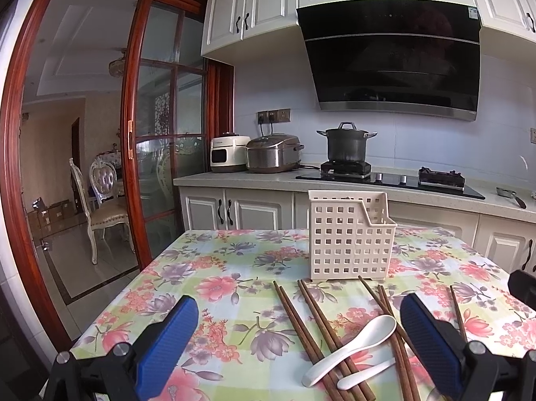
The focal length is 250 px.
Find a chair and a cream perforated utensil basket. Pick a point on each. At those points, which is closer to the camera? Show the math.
Chair: pixel (103, 210), depth ≈ 207.4 cm
Cream perforated utensil basket: pixel (350, 240), depth ≈ 39.8 cm
Depths: 39.8 < 207.4
Answer: cream perforated utensil basket
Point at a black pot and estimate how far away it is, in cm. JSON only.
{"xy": [346, 143], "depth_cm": 106.0}
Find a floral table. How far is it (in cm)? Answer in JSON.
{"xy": [222, 297], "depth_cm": 37.2}
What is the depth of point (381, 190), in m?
0.829
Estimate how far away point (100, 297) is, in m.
1.391
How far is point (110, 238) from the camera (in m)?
2.569
